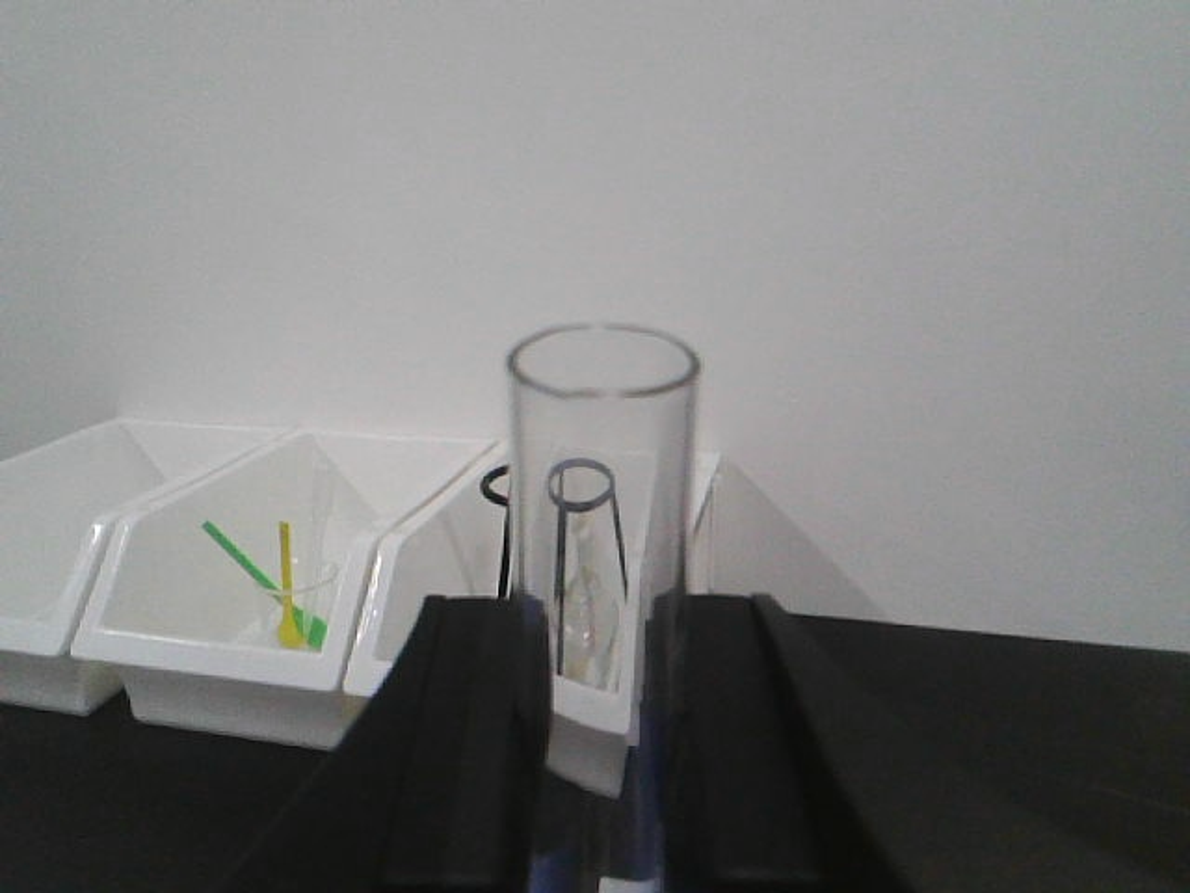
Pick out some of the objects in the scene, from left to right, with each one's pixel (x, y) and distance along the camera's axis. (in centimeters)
- white plastic bin: [62, 501], 65.8 cm
- white plastic bin: [188, 635], 55.1 cm
- yellow plastic spoon: [289, 631], 56.0 cm
- white plastic bin: [450, 547], 53.7 cm

